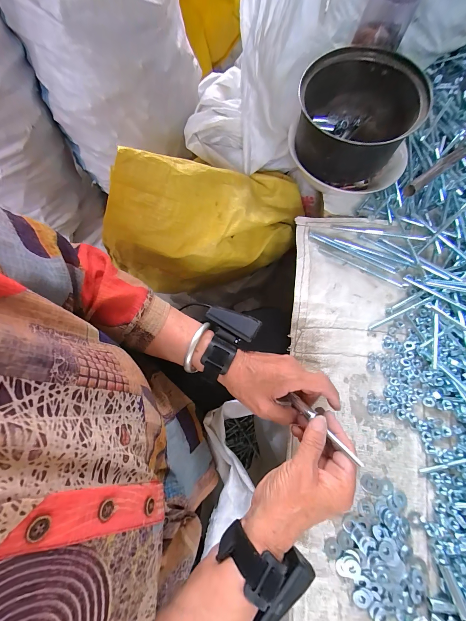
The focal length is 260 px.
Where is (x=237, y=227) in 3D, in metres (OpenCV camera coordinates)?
(0.008, -0.142, 0.440)

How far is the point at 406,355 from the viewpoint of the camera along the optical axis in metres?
0.378

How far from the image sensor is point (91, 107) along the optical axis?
393 mm

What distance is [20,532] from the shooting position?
14.5 centimetres

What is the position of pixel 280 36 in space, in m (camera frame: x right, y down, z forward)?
(0.084, -0.490, 0.460)

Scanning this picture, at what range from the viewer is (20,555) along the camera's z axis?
0.478 ft

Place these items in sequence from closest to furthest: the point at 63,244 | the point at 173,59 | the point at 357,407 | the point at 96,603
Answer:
the point at 96,603
the point at 63,244
the point at 357,407
the point at 173,59

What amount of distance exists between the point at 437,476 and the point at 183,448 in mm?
331

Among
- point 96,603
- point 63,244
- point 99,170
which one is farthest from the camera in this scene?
point 99,170

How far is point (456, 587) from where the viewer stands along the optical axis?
0.290 metres

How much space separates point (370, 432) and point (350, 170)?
38.0 cm

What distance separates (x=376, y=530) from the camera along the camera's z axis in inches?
12.13

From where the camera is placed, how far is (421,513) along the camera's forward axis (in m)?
0.320

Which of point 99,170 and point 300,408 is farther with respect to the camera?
point 99,170

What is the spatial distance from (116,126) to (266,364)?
0.434 m

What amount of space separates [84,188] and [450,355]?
0.786m

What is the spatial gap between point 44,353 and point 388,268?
461mm

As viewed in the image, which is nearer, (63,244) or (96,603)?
(96,603)

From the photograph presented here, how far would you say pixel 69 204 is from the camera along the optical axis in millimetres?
554

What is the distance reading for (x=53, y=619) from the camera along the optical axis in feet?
0.477

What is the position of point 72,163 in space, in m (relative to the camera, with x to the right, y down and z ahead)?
(-0.336, -0.308, 0.538)

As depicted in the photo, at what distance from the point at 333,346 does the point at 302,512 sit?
0.205 meters

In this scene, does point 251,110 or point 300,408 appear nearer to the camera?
point 300,408
